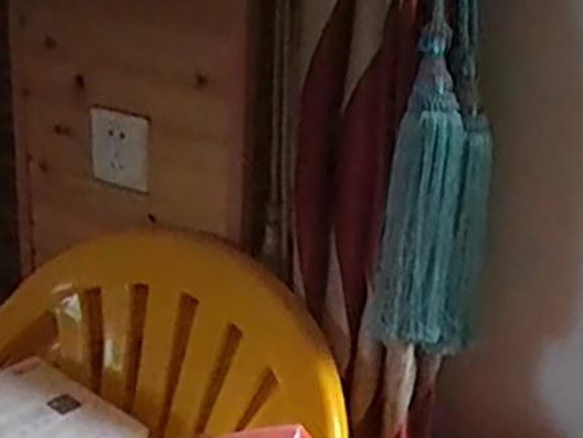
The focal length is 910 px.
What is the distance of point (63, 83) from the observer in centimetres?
84.7

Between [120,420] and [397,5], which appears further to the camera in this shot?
[120,420]

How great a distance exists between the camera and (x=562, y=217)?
85.3 centimetres

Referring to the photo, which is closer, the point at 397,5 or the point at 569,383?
the point at 397,5

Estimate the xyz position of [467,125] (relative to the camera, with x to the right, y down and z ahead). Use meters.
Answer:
(0.138, -0.073, 0.714)

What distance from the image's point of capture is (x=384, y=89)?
71.2 centimetres

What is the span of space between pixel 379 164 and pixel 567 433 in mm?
374

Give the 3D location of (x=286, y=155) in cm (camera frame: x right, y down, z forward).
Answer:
(-0.4, -5.8, 82.5)

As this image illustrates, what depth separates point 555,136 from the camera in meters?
0.814

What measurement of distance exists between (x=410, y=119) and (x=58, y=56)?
0.342 meters

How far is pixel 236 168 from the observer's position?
0.845m

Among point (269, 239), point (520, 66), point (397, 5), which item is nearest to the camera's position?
point (397, 5)

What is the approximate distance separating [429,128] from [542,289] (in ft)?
0.895

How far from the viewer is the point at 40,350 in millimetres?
1025

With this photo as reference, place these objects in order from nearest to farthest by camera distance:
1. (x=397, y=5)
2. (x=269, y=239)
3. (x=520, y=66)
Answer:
(x=397, y=5) < (x=520, y=66) < (x=269, y=239)

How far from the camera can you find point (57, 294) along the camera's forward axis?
1003mm

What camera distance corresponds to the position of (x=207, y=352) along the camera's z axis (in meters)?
0.897

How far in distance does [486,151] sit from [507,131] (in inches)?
3.44

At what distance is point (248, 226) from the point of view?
34.47 inches

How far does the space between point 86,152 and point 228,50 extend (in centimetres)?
20.0

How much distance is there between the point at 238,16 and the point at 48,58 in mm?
195

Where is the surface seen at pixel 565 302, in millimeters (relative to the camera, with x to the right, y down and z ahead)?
(264, 81, 887)
